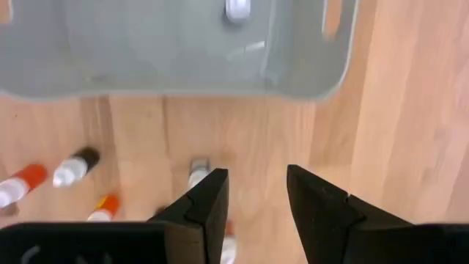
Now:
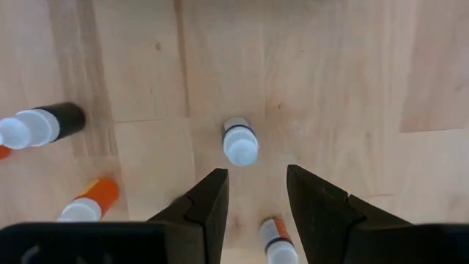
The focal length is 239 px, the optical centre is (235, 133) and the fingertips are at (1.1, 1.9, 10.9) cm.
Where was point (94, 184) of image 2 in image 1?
[105, 199]
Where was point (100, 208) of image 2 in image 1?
[111, 215]
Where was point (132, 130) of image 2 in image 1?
[130, 165]
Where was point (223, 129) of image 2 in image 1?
[192, 165]
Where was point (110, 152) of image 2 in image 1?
[115, 178]
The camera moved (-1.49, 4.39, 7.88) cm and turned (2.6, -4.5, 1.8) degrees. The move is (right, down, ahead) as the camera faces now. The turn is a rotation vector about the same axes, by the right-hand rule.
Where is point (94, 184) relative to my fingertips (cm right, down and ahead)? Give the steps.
Same point in image 1: (105, 199)
Lens distortion: small
Corrected for the turn = (105, 199) rotated by (-2.6, 4.5, -1.8) degrees = (129, 212)
Parallax in x = 129 − 94 = 35 px
Pixels from centre = 129 − 235 = -106 px
Depth = (focal length × move right − pixels from centre × move ahead) / parallax = (239 × (-1.49) − (-106) × 7.88) / 35 = (-356.11 − (-835.28)) / 35 = 479.17 / 35 = 13.7 cm
Right of the camera = (x − centre x) × depth / focal length = (94 − 235) × 13.7 / 239 = -8.1 cm
Down from the camera = (y − centre y) × depth / focal length = (184 − 133) × 13.7 / 239 = 2.9 cm
Offset = (right, down, depth) − fingertips = (-8.1, 2.9, 13.7) − (1.1, 1.9, 10.9) = (-9.2, 1.0, 2.8) cm
Between the fingers? no
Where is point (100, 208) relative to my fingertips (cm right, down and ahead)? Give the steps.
Same point in image 1: (111, 215)
Lens distortion: small
Corrected for the turn = (111, 215) rotated by (-2.6, 4.5, -1.8) degrees = (135, 228)
Parallax in x = 135 − 100 = 35 px
Pixels from centre = 135 − 235 = -100 px
Depth = (focal length × move right − pixels from centre × move ahead) / parallax = (239 × (-1.49) − (-100) × 7.88) / 35 = (-356.11 − (-788)) / 35 = 431.89 / 35 = 12.3 cm
Right of the camera = (x − centre x) × depth / focal length = (100 − 235) × 12.3 / 239 = -6.9 cm
Down from the camera = (y − centre y) × depth / focal length = (208 − 133) × 12.3 / 239 = 3.9 cm
Offset = (right, down, depth) − fingertips = (-6.9, 3.9, 12.3) − (1.1, 1.9, 10.9) = (-8.0, 2.0, 1.4) cm
Between the fingers? no
